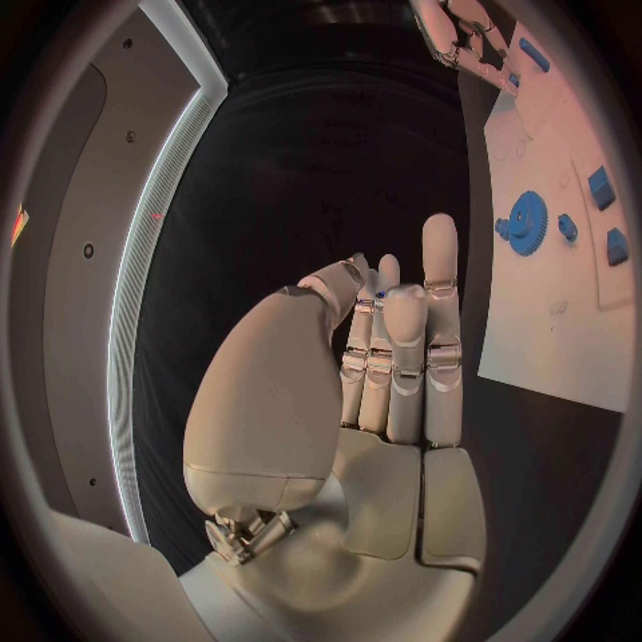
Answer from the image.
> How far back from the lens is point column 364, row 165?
58.8 centimeters from the camera.
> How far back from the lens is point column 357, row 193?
58.7 centimeters from the camera.
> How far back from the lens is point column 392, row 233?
54.8 centimeters from the camera.
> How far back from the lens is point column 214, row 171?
79.5 centimeters from the camera.
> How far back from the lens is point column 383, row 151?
57.2 centimeters from the camera.
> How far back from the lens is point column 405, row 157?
54.9 centimeters from the camera.
